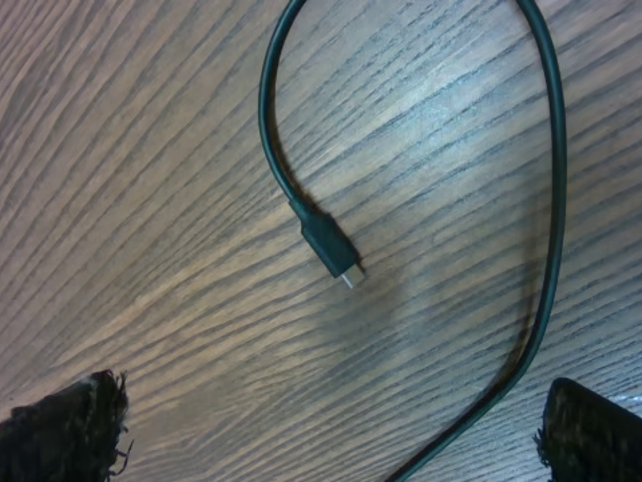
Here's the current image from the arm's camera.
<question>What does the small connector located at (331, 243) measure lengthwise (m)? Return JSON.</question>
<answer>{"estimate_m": 0.037}</answer>
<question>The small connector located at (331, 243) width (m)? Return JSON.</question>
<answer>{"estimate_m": 0.013}</answer>
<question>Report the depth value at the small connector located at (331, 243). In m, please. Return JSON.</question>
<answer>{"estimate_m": 0.169}</answer>
